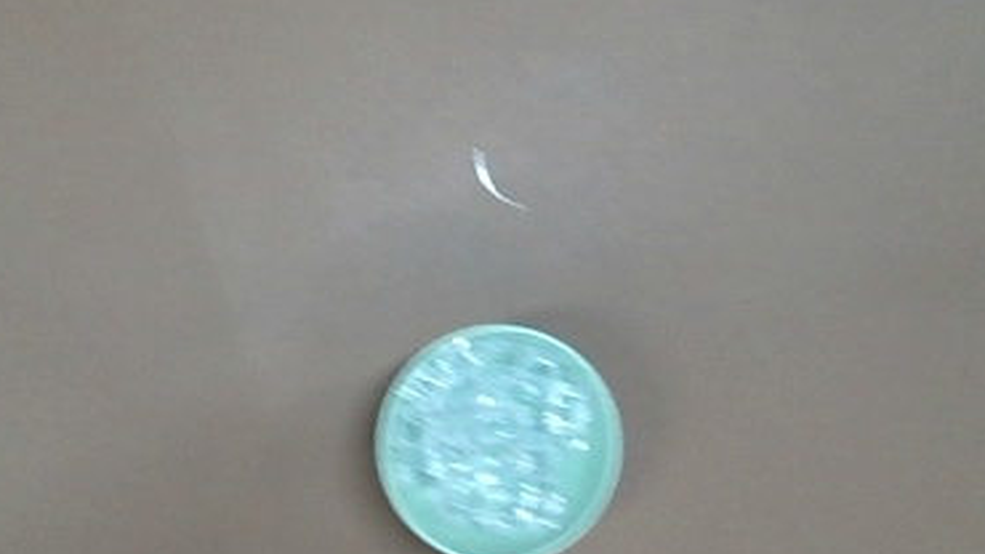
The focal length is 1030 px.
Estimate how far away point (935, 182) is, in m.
0.652
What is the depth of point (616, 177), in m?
0.634
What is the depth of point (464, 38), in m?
0.625
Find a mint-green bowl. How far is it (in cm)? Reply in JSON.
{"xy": [499, 419], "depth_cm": 59.6}
